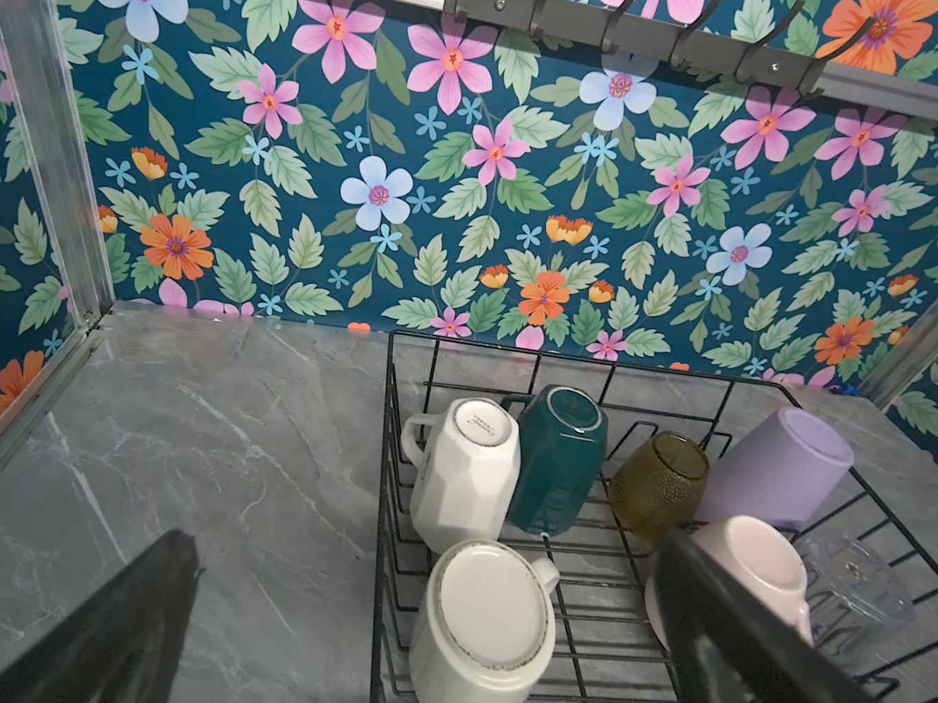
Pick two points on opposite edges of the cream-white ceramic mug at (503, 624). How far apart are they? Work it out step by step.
Actual span ≈ 8.5 cm
Edges: (417, 619), (555, 627)
Apparent span = sqrt((555 - 417)^2 + (627 - 619)^2) = 138 px
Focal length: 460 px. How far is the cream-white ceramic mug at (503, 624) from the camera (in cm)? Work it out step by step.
Depth = focal length * actual span / apparent span = 460 * 8.5 / 138 = 28.3 cm
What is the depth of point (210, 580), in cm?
36.9
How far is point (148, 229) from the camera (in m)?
0.583
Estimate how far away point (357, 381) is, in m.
0.568
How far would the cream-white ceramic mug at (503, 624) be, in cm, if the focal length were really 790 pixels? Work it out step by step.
Depth = focal length * actual span / apparent span = 790 * 8.5 / 138 = 48.7 cm
